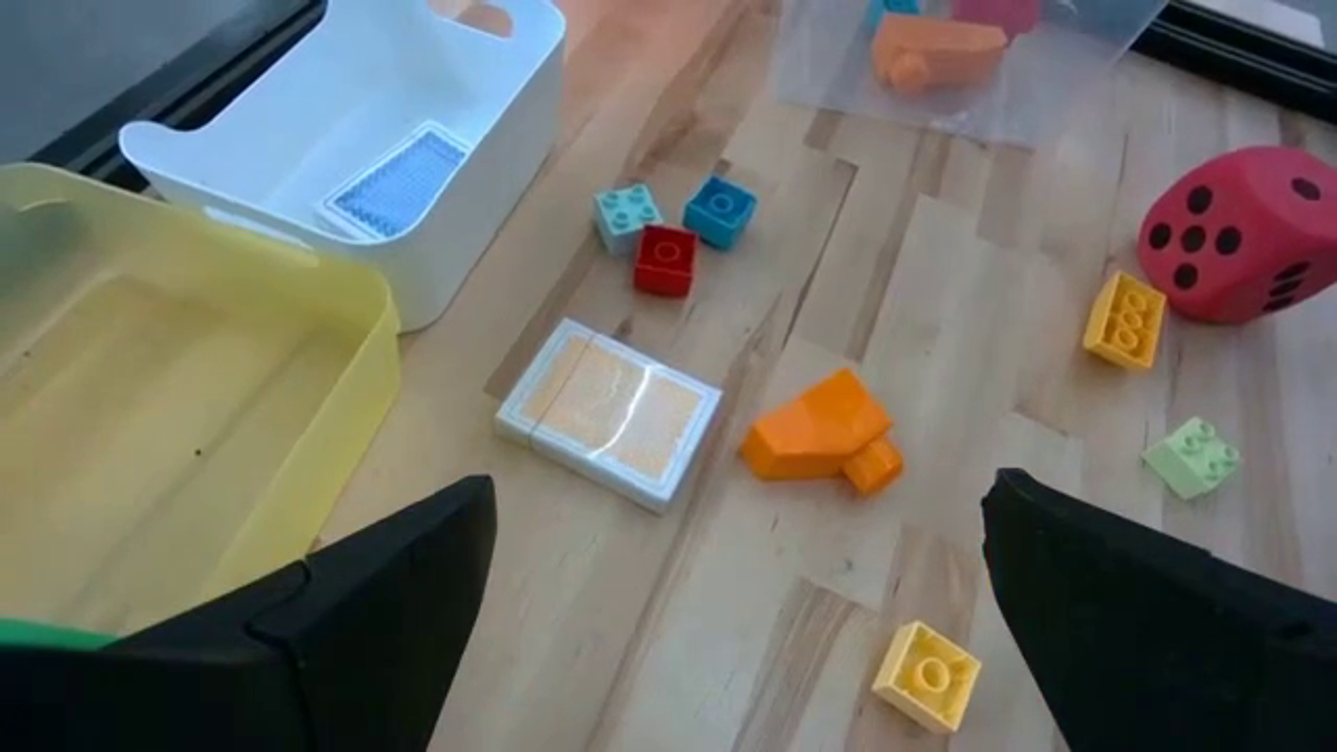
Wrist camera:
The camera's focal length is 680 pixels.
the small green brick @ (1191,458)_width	0.04 metres
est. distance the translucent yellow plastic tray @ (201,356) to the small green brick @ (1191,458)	0.51 metres
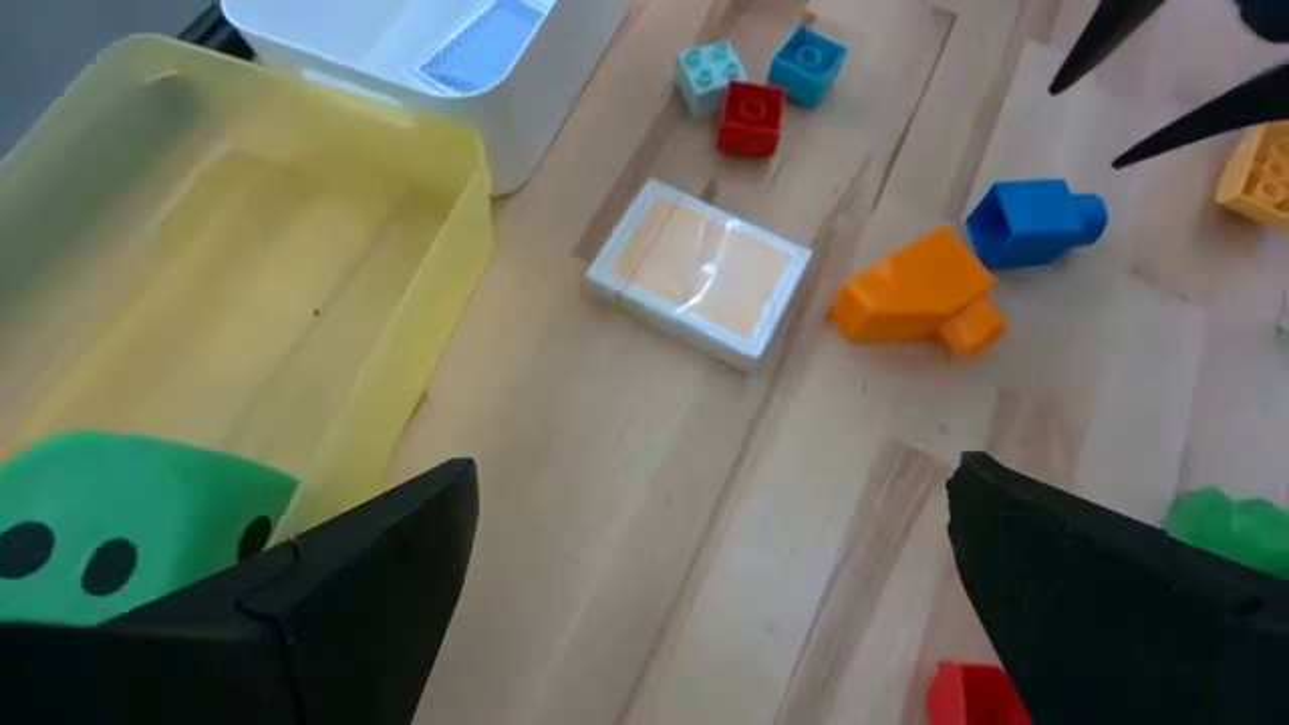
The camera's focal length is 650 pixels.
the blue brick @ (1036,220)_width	0.04 metres
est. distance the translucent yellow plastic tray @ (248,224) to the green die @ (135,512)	0.19 metres
